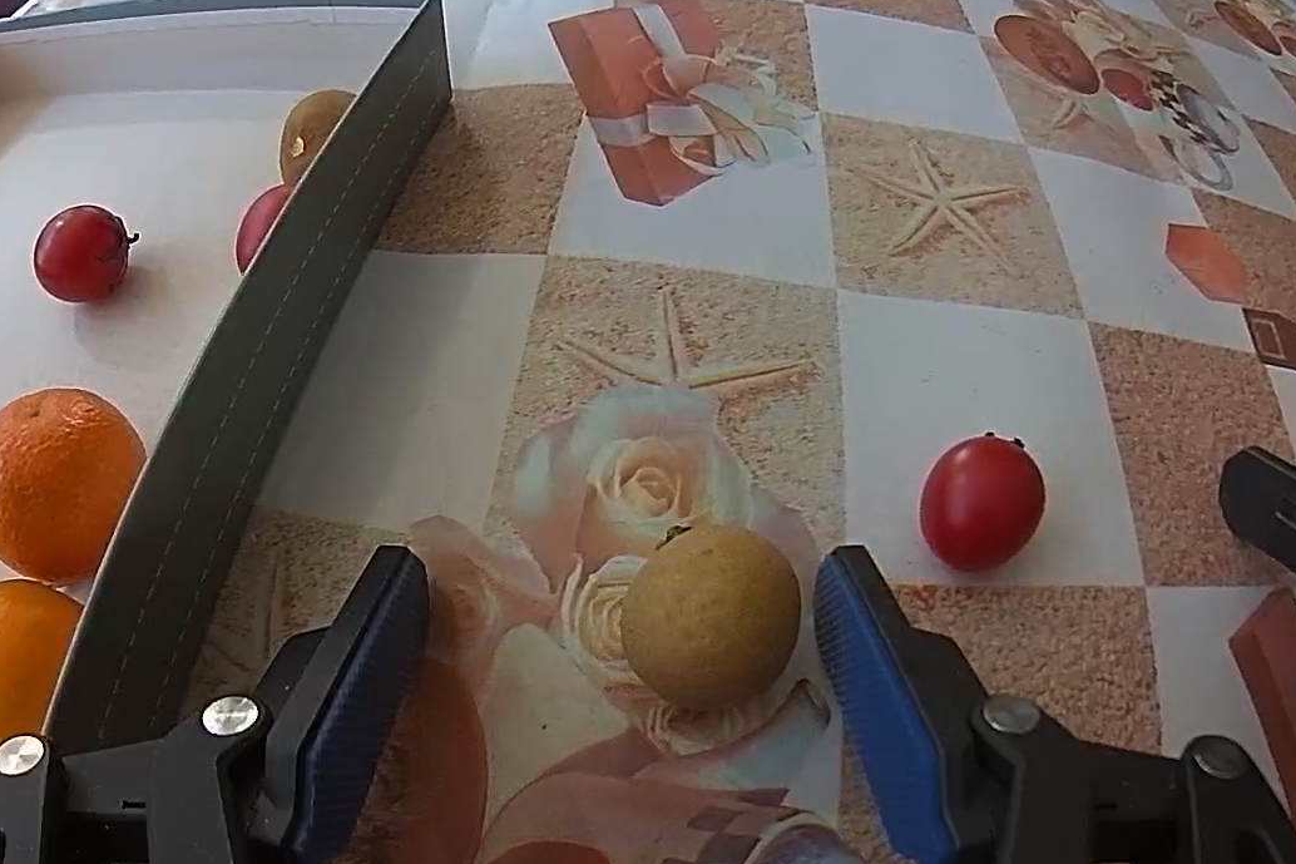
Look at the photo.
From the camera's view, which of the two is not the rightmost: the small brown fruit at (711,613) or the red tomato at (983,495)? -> the small brown fruit
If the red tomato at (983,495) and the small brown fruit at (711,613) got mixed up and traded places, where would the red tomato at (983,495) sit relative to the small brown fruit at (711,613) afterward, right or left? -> left
